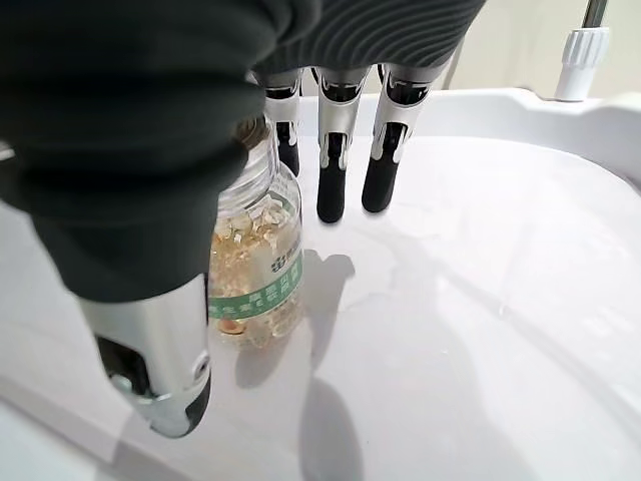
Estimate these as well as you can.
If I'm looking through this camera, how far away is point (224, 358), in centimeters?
14.1 cm
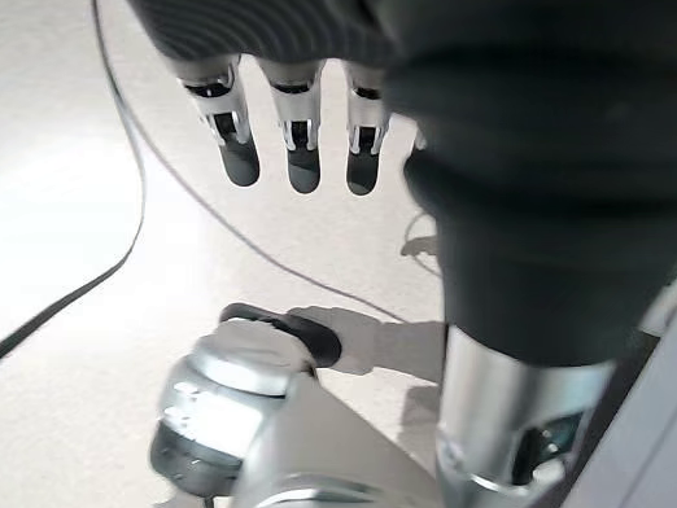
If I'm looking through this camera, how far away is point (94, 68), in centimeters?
62.2 cm
